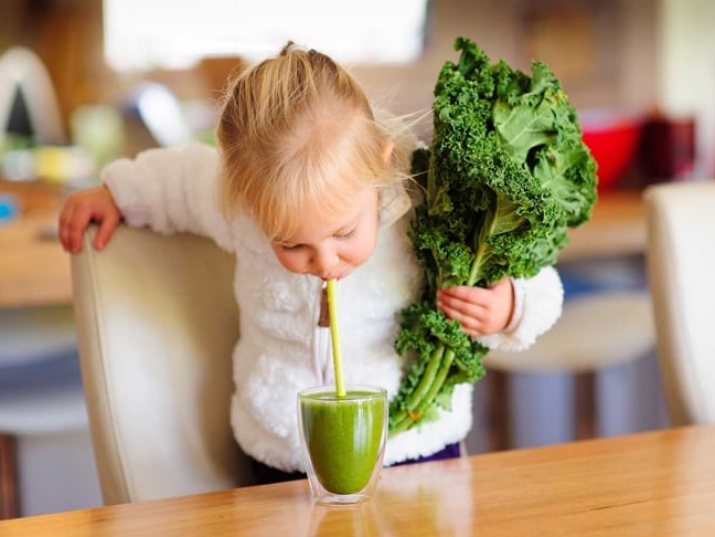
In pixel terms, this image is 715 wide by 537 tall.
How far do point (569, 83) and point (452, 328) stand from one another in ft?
12.0

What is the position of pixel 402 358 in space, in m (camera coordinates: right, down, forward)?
(0.05, 0.10, 1.20)

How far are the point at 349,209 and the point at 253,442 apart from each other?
34cm

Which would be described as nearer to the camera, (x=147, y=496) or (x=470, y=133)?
(x=470, y=133)

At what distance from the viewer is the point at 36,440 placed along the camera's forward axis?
6.87 ft

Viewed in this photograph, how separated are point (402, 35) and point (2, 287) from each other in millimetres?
3304

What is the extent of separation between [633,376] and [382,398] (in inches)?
72.4

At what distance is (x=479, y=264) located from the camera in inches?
41.7

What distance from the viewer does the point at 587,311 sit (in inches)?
91.5

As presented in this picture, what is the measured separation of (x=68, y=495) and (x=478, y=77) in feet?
4.60

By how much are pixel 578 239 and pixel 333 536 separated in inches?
54.8

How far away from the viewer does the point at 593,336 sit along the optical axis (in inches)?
87.8

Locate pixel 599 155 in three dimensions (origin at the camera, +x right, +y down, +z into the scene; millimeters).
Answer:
(561, -262, 2595)

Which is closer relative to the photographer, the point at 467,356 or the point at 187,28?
the point at 467,356

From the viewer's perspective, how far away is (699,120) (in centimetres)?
391

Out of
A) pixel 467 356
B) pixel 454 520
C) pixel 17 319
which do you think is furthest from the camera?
pixel 17 319

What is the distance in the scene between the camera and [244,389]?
4.07ft

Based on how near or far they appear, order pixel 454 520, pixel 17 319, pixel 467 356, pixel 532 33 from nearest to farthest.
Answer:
1. pixel 454 520
2. pixel 467 356
3. pixel 17 319
4. pixel 532 33

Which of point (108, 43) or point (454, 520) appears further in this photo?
point (108, 43)

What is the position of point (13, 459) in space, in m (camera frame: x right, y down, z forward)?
(-0.60, 0.33, 1.96)

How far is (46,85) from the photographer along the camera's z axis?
15.4 ft

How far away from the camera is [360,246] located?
105cm

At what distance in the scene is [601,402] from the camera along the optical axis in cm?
266
